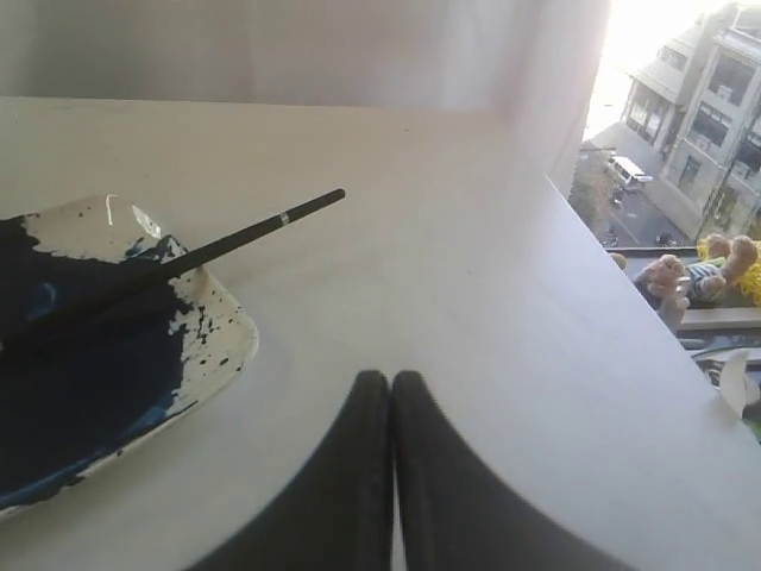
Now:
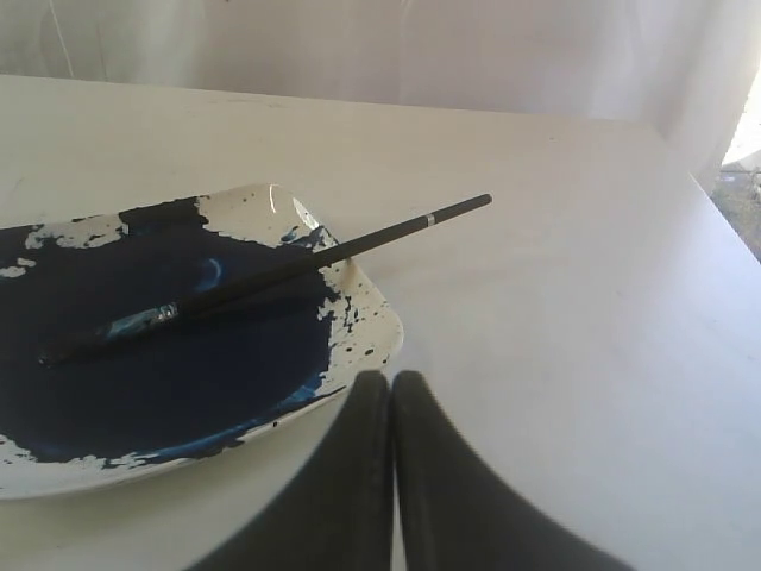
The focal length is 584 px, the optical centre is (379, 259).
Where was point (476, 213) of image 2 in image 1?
[331, 208]
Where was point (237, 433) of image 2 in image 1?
[78, 469]
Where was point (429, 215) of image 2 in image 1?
[283, 215]
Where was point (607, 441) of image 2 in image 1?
[461, 416]
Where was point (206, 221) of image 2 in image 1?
[36, 242]
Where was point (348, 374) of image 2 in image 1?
[202, 387]
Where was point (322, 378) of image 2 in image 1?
[174, 396]
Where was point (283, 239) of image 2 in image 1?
[127, 253]
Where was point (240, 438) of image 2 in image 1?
[81, 473]
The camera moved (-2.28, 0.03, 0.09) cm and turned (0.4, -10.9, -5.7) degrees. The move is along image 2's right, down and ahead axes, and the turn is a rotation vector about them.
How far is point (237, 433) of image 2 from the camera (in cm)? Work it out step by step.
In image 1: (78, 469)
Lens distortion: small
Corrected for the turn = (78, 469) rotated by (-0.4, 10.9, 5.7) degrees = (189, 434)
Shift in x = 189 − 237 = -48 px
Pixels from centre = 189 − 379 = -190 px
Depth = (focal length × move right − pixels from centre × move ahead) / shift = (584 × (-2.28) − (-190) × 0.09) / (-48) = (-1331.52 − (-17.1)) / (-48) = -1314.42 / (-48) = 27.4 cm
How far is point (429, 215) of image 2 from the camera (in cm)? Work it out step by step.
In image 1: (283, 215)
Lens distortion: small
Corrected for the turn = (283, 215) rotated by (-0.4, 10.9, 5.7) degrees = (399, 216)
Shift in x = 399 − 429 = -30 px
Pixels from centre = 399 − 379 = 20 px
Depth = (focal length × move right − pixels from centre × move ahead) / shift = (584 × (-2.28) − 20 × 0.09) / (-30) = (-1331.52 − 1.8) / (-30) = -1333.32 / (-30) = 44.4 cm
